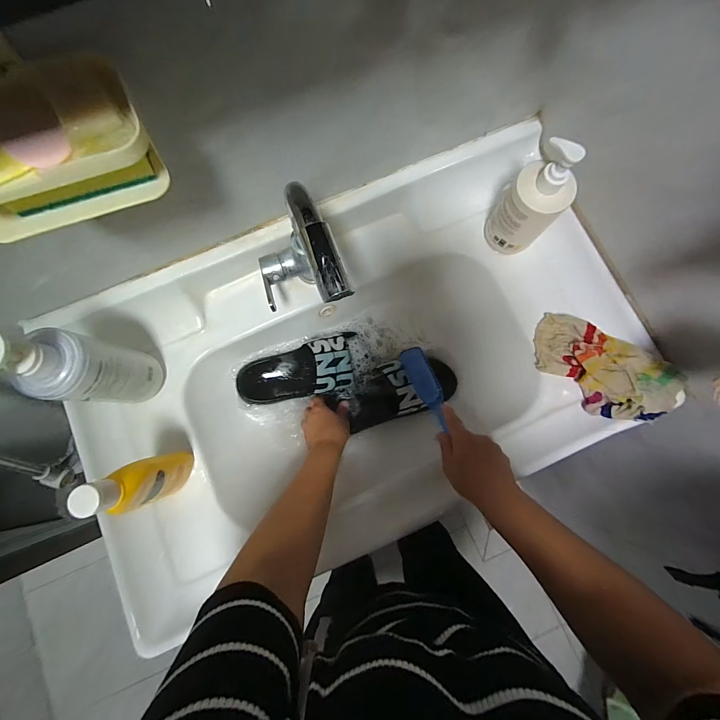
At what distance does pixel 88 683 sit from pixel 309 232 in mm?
1757

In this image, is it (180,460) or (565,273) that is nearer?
(180,460)

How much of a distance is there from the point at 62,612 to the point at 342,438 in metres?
1.458

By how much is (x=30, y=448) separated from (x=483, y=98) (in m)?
1.467

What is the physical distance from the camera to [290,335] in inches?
25.82

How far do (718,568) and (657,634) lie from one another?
48.1cm

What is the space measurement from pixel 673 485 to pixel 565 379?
31.4cm

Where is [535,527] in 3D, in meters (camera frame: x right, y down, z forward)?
(0.187, 0.178, 0.378)

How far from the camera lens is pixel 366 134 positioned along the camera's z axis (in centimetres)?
52.6

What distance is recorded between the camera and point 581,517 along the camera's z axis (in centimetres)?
92.3

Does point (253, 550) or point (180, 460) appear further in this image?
point (180, 460)

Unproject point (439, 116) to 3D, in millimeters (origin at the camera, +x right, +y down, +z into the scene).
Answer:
(122, -377, 540)

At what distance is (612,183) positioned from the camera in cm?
47.1

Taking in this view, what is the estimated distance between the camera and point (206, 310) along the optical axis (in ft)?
1.816

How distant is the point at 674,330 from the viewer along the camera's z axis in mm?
489

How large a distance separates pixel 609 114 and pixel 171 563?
835mm

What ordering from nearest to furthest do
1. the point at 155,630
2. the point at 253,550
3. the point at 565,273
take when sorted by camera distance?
the point at 253,550 < the point at 155,630 < the point at 565,273

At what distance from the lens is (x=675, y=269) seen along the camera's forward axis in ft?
1.484

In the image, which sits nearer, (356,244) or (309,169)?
(309,169)

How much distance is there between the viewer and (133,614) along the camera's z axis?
460mm

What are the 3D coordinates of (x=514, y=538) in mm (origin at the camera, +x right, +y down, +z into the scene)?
(166, 193, 383)

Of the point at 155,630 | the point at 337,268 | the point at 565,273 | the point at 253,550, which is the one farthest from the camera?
the point at 565,273

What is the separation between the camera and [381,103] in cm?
52.4
